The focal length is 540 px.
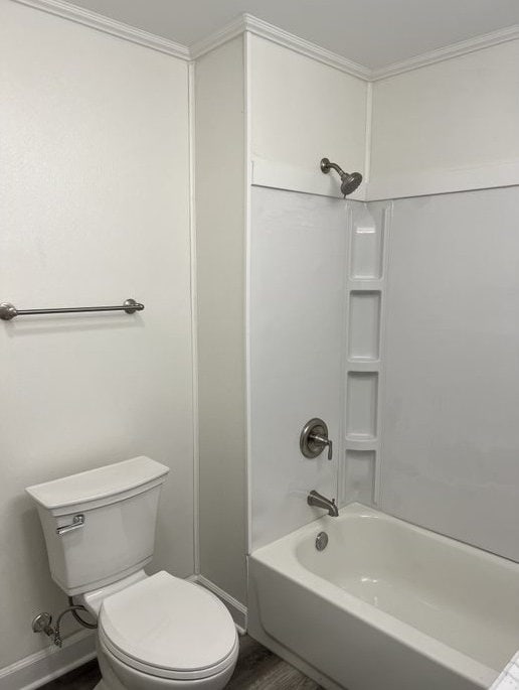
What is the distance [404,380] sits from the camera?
233 cm

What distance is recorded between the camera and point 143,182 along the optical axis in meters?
2.06

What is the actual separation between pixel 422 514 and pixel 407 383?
561mm

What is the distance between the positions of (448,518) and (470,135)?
1.51 metres

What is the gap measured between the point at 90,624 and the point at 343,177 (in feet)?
6.27

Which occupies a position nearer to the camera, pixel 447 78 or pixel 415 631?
pixel 415 631

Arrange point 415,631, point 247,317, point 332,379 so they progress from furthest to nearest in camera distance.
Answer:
1. point 332,379
2. point 247,317
3. point 415,631

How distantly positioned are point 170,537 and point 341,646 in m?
0.84

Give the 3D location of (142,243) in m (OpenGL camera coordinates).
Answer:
(-0.45, 0.39, -2.09)

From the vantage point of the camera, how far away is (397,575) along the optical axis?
7.70 ft

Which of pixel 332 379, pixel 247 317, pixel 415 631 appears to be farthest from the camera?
pixel 332 379

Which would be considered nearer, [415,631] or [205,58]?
[415,631]

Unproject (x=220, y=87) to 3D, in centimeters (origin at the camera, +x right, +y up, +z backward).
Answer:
(-14, 96, -203)

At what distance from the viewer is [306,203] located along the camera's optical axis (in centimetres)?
216

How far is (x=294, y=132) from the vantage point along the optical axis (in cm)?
207

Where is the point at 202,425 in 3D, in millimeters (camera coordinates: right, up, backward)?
(-243, -344, -2326)

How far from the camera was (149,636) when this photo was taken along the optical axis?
1.59 meters

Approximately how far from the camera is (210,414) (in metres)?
2.27

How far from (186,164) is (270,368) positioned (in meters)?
0.88

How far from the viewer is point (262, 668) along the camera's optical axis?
205 cm

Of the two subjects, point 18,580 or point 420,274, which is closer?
point 18,580

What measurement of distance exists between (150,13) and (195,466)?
1.73 m

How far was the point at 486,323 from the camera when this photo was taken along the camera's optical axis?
2.06 m
